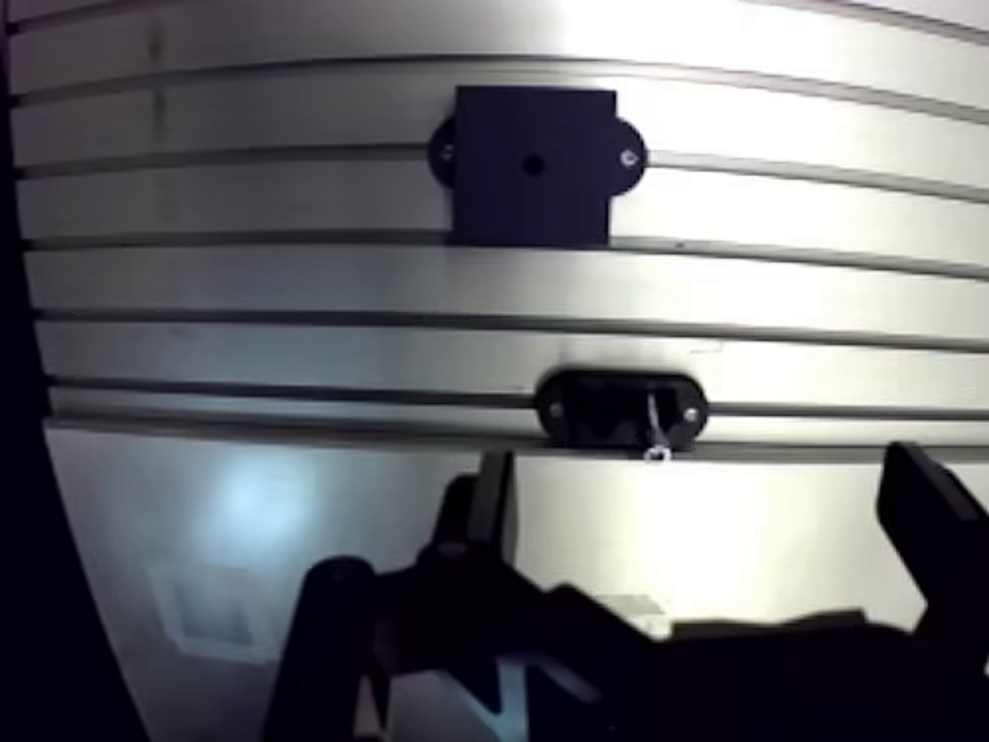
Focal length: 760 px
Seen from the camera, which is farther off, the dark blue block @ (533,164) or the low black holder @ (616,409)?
The low black holder
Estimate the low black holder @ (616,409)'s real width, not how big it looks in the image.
4.8 centimetres
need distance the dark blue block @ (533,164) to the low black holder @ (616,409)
16.5 centimetres
